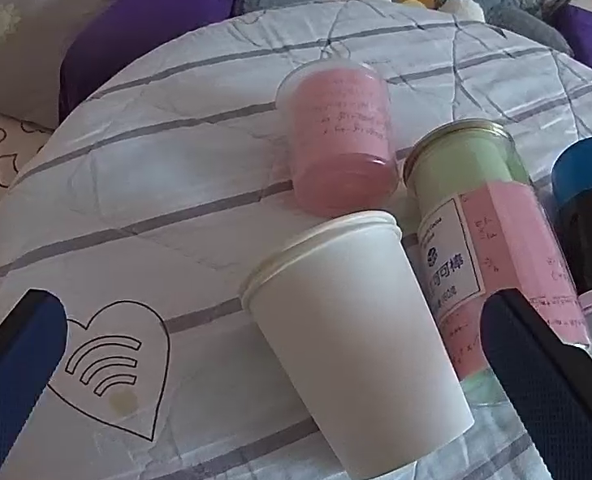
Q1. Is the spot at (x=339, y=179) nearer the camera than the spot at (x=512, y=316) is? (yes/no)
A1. No.

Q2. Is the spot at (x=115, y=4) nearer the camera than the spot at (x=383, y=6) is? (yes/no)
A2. No.

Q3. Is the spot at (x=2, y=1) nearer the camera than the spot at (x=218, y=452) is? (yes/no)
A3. No.

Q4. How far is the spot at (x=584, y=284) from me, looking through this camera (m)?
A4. 0.222 m or so.

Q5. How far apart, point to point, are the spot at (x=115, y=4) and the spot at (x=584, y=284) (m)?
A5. approx 0.704 m

